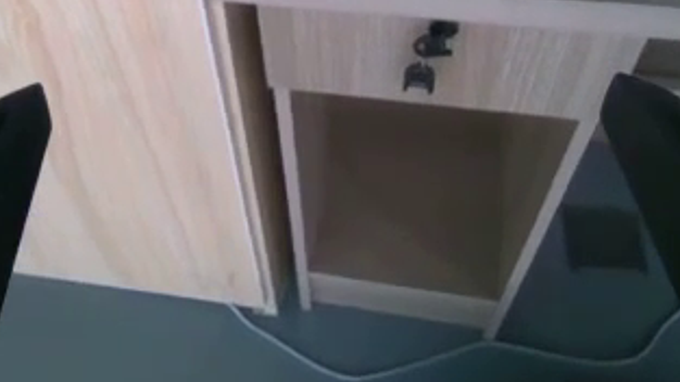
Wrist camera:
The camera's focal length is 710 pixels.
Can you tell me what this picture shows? A gripper's two black fingers frame a light wood cabinet with a drawer above an open compartment, standing on a blue-grey floor with a pale cable running across it.
Okay, the surface at (70, 3) versus the surface at (546, 283): which one's closer to the camera? The surface at (70, 3).
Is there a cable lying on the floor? Yes, there is.
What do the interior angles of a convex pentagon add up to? They add up to 540 degrees.
What depth does the camera see the surface at (70, 224) at? 76.3 centimetres.
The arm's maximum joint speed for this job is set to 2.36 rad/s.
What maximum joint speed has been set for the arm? 2.36 rad/s
How much distance separates the camera from the surface at (342, 150)? 96.4 centimetres.
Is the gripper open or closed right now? The gripper is open, with its two black fingers wide apart.
